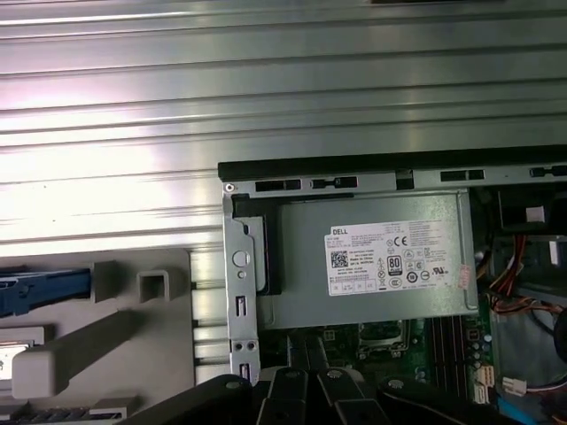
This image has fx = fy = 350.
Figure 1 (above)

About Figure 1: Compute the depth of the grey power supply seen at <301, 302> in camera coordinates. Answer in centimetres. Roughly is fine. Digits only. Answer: 21
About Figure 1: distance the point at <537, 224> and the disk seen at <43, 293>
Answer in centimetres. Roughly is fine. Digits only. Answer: 35
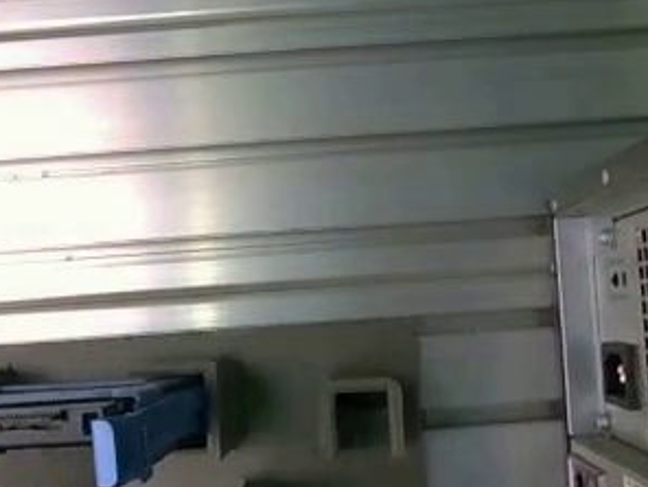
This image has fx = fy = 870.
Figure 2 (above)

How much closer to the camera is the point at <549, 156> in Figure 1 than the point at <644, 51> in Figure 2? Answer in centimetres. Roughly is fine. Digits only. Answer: 16
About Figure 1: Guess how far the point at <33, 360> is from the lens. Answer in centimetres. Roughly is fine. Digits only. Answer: 22
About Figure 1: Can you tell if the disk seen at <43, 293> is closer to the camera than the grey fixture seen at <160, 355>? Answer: yep
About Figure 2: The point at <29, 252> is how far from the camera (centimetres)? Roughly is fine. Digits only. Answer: 38
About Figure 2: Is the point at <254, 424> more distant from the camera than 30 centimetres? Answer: yep
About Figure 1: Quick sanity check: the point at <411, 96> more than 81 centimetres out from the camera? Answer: nope
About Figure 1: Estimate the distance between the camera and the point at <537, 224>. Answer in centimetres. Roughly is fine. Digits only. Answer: 22
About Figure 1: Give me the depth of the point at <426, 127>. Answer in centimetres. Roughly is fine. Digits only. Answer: 39
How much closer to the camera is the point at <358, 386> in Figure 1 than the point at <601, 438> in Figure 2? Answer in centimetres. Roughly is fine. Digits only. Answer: 23
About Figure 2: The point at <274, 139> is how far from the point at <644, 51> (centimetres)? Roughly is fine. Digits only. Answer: 17
